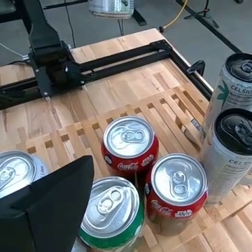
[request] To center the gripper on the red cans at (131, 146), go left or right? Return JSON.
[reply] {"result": "left"}
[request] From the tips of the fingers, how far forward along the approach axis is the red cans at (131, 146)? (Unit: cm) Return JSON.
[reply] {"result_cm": 12.1}
